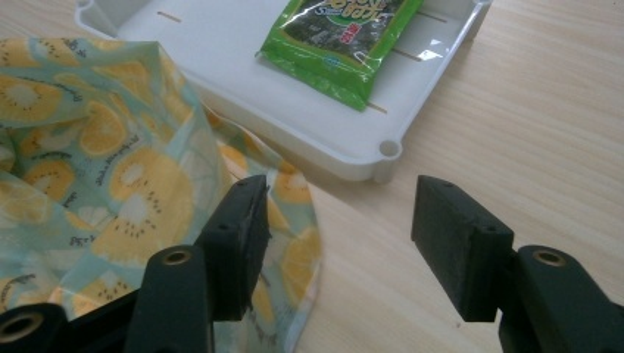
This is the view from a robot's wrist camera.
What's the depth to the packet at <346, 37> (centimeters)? About 26.7cm
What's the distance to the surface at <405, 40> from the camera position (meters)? About 0.288m
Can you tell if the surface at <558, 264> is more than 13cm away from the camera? No
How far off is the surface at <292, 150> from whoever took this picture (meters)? About 0.254m
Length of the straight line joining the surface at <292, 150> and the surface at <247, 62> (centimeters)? About 10.4cm
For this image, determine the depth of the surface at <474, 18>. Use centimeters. About 24.3cm
